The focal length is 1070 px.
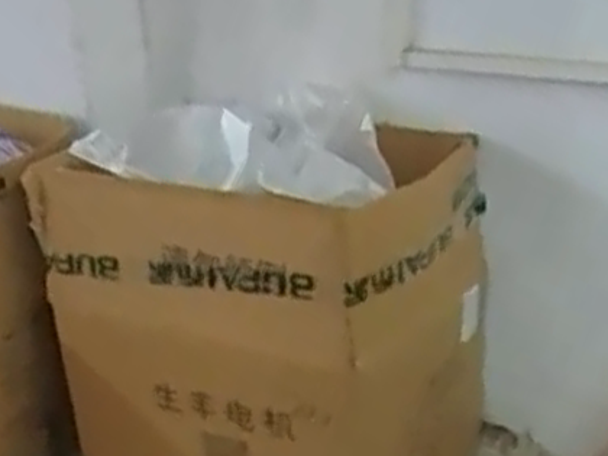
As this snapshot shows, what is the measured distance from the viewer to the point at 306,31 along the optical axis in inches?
67.46

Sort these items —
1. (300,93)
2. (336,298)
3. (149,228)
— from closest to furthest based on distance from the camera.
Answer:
(336,298)
(149,228)
(300,93)

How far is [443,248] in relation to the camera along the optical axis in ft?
4.86

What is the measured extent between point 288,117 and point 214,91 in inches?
8.69

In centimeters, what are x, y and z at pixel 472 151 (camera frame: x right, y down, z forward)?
(23.9, -10.8, 154.1)

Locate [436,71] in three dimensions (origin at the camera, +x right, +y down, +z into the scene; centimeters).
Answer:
(18.8, -22.2, 155.8)

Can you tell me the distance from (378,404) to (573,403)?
1.415 ft

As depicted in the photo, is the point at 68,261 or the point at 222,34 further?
the point at 222,34

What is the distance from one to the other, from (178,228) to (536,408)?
66.0 cm

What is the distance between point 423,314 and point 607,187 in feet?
1.03

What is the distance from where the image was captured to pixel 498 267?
166.7 cm

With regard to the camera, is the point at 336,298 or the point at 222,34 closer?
the point at 336,298

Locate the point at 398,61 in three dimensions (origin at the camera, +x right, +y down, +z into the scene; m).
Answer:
(0.141, -0.247, 1.627)

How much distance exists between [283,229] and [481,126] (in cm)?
36.0

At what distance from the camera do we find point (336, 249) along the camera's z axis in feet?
4.34

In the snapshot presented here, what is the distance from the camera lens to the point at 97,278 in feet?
5.07

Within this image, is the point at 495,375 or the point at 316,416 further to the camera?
the point at 495,375

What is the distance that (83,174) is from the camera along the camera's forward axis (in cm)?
152.1

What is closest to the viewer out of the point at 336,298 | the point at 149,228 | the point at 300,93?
the point at 336,298

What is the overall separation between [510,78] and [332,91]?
0.27m

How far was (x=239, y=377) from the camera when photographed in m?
1.45

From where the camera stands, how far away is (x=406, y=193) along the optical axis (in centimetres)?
137.4

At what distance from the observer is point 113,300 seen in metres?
1.53
